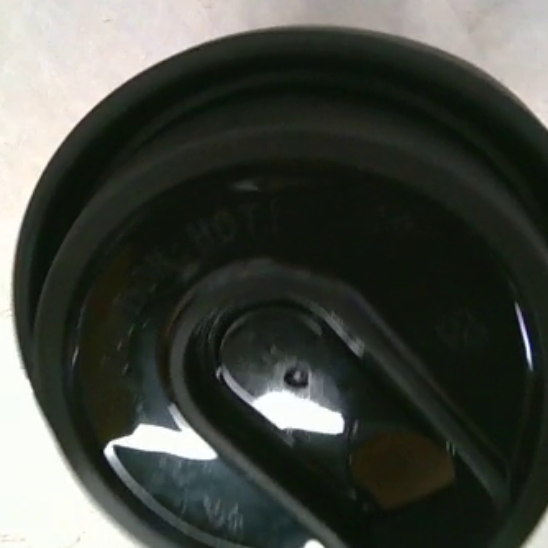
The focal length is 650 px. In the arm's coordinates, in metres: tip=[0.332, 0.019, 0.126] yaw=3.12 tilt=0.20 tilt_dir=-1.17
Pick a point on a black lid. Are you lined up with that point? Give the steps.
Black lid: pixel (317, 335)
Going straight down, the gripper lands at: (286, 463)
Gap right in the image ≈ 0.005 m
Gap up in the image ≈ 0.022 m
Image right, in the arm's axes = (cos(yaw), sin(yaw)) = (cos(3.12), sin(3.12)) = (-1.000, 0.022)
Image up, in the arm's axes = (-sin(yaw), cos(yaw)) = (-0.022, -1.000)
Move = gap right × image right + gap up × image up = 0.005 × (-1.000, 0.022) + 0.022 × (-0.022, -1.000) = (-0.005, -0.022) m
Goal = tip + move = (0.332, 0.019) + (-0.005, -0.022) = (0.327, -0.003) m
Length of the move = √((-0.005)² + (-0.022)²) = 0.023 m
Lined up (within 0.02 m)? 0.023 ≥ 0.02, so no
